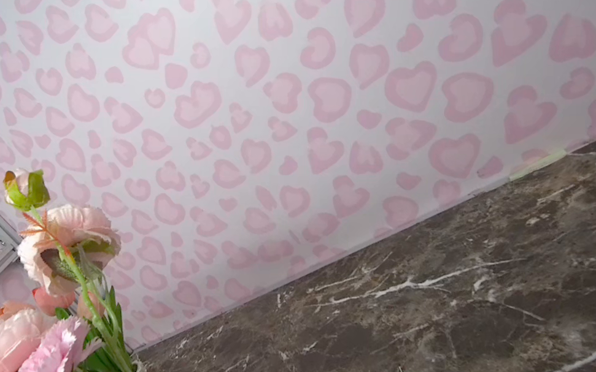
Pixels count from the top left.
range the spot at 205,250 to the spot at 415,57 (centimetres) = 52
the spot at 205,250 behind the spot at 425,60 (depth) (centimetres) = 20
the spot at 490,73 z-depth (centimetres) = 67
